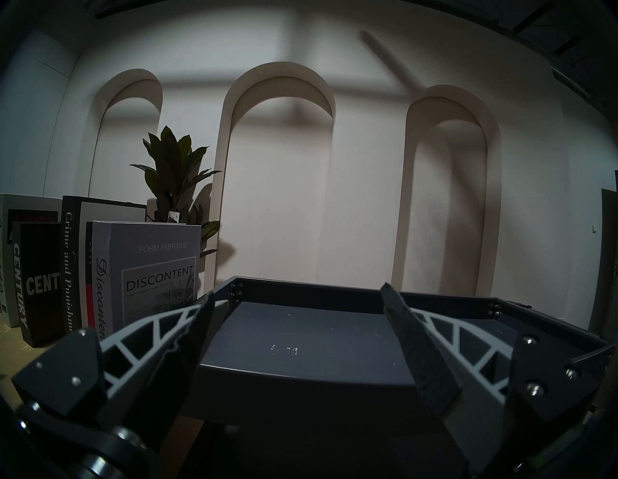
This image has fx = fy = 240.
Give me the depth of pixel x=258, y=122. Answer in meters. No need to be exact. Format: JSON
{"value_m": 1.8}
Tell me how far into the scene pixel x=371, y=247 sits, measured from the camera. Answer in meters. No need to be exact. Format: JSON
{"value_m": 1.6}
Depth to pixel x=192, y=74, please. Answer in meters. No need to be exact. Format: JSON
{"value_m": 1.6}
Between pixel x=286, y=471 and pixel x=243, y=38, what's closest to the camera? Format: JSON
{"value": "pixel x=286, y=471"}
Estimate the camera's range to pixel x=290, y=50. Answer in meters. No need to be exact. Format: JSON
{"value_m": 1.5}
